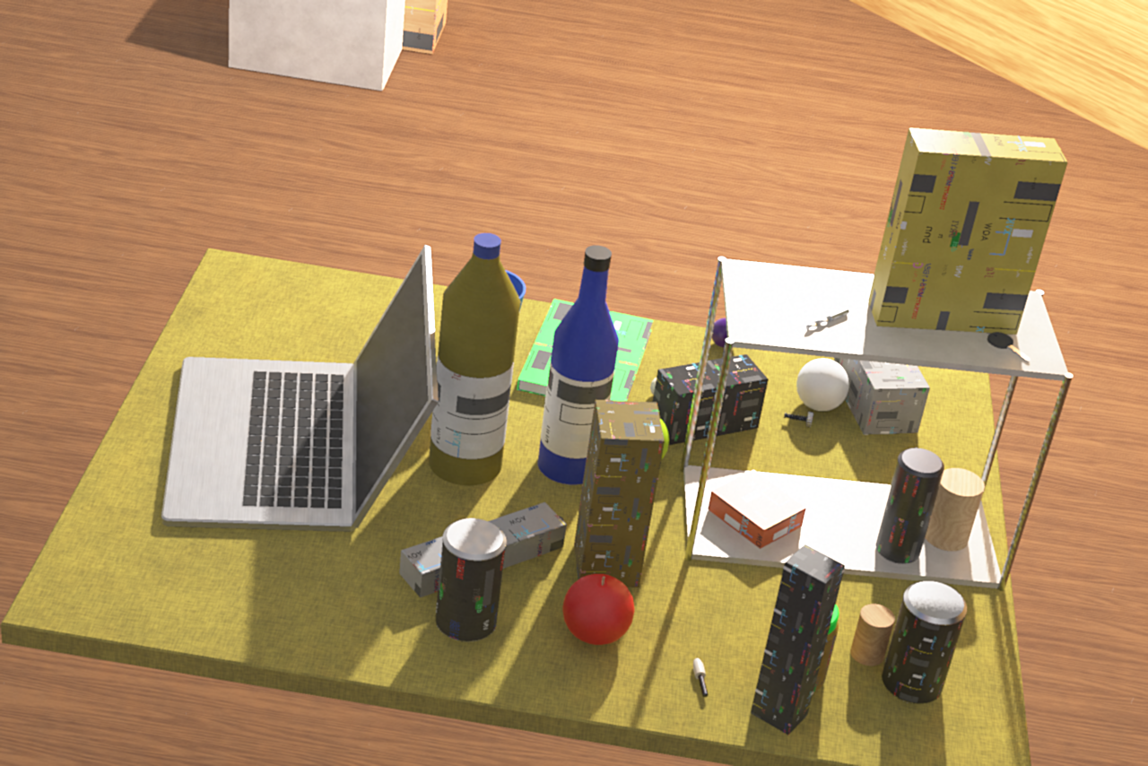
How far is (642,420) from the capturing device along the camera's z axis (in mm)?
2036

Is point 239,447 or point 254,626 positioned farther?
point 239,447

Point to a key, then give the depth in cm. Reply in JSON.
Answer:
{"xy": [1004, 343], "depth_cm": 205.5}

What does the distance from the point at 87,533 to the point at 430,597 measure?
38.6cm

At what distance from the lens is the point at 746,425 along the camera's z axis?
239.0 centimetres

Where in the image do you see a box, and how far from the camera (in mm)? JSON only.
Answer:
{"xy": [885, 396], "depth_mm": 2386}

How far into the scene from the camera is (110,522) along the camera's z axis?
6.948ft

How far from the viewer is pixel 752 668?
6.693 feet

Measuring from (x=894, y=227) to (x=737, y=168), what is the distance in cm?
239.9

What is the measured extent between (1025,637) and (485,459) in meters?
1.300

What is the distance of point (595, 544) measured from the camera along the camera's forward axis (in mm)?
2085

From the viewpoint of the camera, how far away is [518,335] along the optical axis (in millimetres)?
2516

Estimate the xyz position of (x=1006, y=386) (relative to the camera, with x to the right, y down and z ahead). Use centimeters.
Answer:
(85.6, 0.6, 376.6)

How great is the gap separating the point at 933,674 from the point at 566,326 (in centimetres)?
56.1

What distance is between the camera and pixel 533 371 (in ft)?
7.941

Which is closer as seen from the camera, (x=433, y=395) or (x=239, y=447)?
(x=433, y=395)

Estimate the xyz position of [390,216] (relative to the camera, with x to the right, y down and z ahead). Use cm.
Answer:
(-38.9, -35.3, 403.5)

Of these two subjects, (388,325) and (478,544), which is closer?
(478,544)

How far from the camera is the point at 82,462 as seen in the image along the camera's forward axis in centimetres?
325.1
